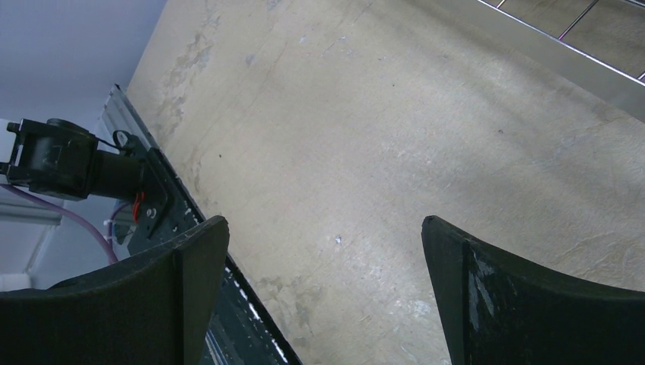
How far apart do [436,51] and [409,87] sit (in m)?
0.031

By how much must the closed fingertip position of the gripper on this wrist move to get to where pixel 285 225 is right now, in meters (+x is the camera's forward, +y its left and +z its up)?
(0.153, 0.038, -0.019)

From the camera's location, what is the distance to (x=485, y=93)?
0.709 feet

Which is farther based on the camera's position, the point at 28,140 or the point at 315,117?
the point at 28,140

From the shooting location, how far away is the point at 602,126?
17.5 cm

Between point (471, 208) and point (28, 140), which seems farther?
point (28, 140)

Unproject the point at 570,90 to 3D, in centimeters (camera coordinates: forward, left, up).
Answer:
(18.7, -13.9, 5.6)

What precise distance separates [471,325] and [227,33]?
0.455 metres

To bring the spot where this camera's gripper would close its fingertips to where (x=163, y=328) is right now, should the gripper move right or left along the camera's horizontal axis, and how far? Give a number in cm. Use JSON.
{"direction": "left", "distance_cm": 4.4}

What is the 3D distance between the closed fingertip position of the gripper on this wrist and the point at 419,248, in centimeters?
10.0

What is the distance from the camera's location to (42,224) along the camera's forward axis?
72.2cm

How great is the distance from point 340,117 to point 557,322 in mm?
245

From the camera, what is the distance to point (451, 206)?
21.6 centimetres

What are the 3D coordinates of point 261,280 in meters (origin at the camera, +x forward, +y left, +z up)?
(0.307, 0.063, -0.086)

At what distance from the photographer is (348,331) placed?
243mm

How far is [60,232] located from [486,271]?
0.846 metres

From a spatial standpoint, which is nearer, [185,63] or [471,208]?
[471,208]

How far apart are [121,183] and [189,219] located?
129 millimetres

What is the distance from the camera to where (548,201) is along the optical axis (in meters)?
0.184

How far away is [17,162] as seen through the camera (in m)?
0.355

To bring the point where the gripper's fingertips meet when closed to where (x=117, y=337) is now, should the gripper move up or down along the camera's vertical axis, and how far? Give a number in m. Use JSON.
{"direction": "down", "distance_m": 0.017}

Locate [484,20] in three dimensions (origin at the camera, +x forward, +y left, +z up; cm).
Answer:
(22.6, -10.7, 11.6)

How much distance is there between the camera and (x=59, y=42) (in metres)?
0.564

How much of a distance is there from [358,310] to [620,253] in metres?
0.157

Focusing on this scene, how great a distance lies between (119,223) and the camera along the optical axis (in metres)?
0.498

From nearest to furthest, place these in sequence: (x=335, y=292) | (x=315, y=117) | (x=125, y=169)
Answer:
(x=335, y=292)
(x=315, y=117)
(x=125, y=169)

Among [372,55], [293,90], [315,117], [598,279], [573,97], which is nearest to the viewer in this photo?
[598,279]
